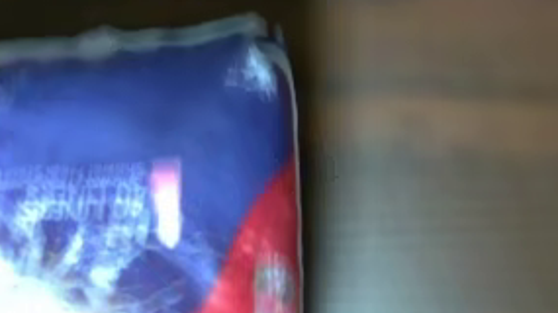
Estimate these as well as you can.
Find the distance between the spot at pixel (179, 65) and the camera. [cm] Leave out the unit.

14.6

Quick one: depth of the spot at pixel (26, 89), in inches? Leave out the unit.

5.7

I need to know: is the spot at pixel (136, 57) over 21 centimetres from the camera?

No

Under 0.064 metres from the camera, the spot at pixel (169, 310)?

No

